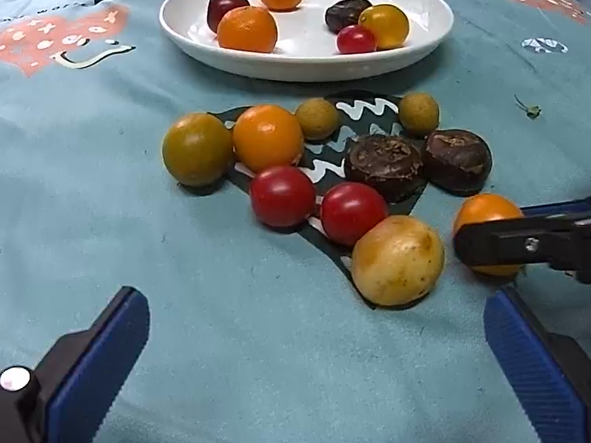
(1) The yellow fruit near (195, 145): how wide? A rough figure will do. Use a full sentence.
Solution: The yellow fruit near (195, 145) has a width of 4 cm.
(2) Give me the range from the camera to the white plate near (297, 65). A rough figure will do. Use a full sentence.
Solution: The image puts the white plate near (297, 65) at a depth of 27 cm.
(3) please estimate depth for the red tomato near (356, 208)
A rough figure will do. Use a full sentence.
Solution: The depth of the red tomato near (356, 208) is 19 cm.
